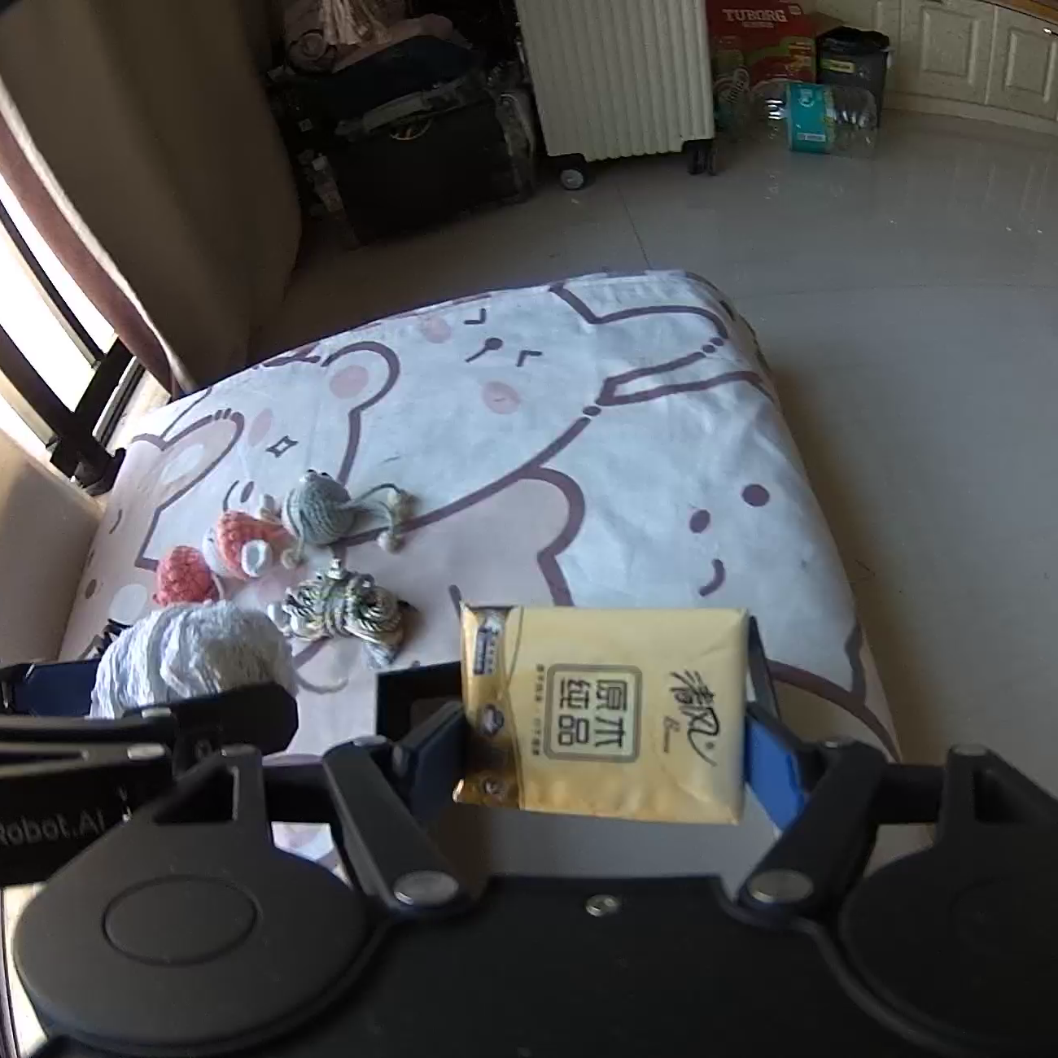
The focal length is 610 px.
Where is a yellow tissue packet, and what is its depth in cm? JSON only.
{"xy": [593, 710], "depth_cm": 12.5}
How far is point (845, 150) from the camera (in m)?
1.024
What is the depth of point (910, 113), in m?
1.248
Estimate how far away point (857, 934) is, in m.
0.046
